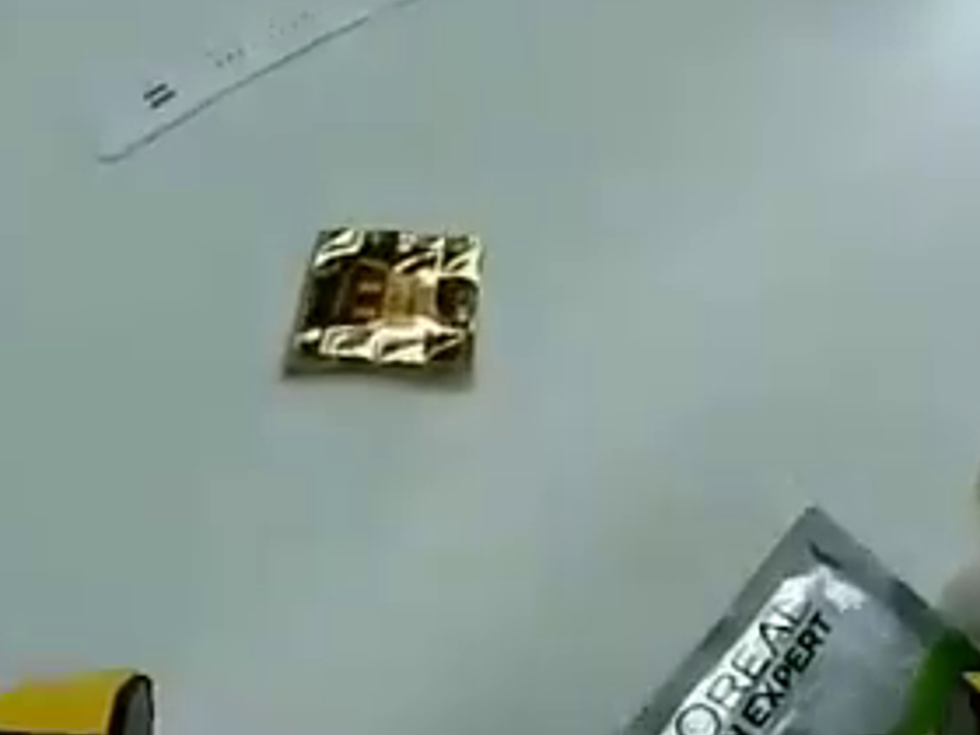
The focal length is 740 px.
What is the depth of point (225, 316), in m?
0.25
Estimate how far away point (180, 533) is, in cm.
20.2
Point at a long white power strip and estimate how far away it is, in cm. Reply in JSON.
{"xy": [141, 103], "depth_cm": 31.2}
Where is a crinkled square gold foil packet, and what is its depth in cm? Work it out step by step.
Pixel: (390, 295)
Endpoints: (304, 300), (478, 304)
Apparent span = sqrt((478 - 304)^2 + (304 - 300)^2) = 174 px
Real span ≈ 6.2 cm
Distance from the camera = focal length * real span / apparent span = 740 * 6.2 / 174 = 26.4 cm
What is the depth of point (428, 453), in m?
0.23
